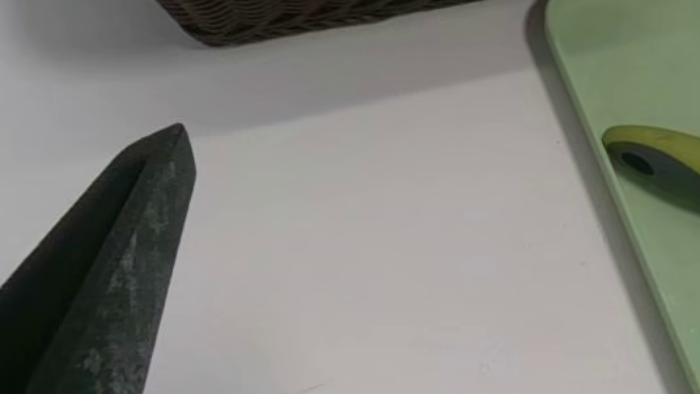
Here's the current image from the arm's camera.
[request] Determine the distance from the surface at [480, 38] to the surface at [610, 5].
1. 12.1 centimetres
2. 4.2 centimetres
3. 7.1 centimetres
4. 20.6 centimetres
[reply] 3.
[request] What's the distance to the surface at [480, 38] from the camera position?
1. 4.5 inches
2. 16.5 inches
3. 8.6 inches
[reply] 2.
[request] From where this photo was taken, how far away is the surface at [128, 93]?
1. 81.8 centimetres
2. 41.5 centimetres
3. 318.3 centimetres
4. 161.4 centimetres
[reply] 2.
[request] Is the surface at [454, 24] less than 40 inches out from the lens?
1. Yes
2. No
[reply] 1.
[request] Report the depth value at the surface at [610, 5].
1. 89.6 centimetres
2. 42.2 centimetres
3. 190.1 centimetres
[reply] 2.
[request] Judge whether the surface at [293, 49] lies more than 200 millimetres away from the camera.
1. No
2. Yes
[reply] 2.
